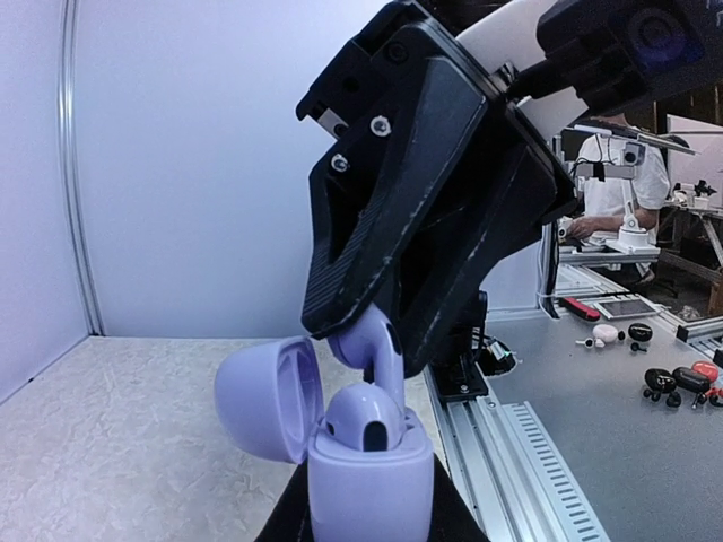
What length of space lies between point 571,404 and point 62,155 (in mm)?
1067

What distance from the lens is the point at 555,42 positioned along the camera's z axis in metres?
0.085

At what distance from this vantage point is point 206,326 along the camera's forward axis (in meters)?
0.819

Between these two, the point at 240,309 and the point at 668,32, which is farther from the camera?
the point at 240,309

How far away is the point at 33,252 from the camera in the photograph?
615 mm

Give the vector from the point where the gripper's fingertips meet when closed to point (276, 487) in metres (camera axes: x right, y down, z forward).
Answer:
(-0.091, 0.173, 0.274)

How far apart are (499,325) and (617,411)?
0.317 meters

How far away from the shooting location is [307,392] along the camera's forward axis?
0.291 feet

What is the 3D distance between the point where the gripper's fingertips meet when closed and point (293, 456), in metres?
0.028

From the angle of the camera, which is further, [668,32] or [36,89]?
[36,89]

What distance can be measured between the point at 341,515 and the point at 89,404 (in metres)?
0.621

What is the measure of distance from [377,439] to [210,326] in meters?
0.822

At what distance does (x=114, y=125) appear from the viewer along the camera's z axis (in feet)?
2.296

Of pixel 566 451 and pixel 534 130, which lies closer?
pixel 534 130

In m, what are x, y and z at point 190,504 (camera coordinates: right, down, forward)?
(-0.176, 0.237, 0.334)

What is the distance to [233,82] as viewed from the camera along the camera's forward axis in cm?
68.6

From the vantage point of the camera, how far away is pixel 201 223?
75.9cm

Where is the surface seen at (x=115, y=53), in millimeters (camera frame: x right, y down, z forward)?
(-533, -471, 656)

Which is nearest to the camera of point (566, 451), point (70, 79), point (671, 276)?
point (566, 451)

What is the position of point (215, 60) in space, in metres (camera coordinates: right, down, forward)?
(-0.289, -0.415, 0.672)

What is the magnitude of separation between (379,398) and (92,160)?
3.017ft

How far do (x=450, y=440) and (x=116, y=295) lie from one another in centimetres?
77.7

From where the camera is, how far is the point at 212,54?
0.668 m

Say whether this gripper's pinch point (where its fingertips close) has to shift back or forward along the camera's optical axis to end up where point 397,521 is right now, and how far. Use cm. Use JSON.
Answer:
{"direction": "back", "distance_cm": 3.0}

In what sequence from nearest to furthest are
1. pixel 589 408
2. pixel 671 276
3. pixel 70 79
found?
pixel 589 408 → pixel 70 79 → pixel 671 276

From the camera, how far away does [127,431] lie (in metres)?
0.441

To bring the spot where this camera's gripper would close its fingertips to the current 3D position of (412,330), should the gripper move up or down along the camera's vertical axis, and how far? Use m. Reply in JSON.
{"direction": "up", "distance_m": 0.037}
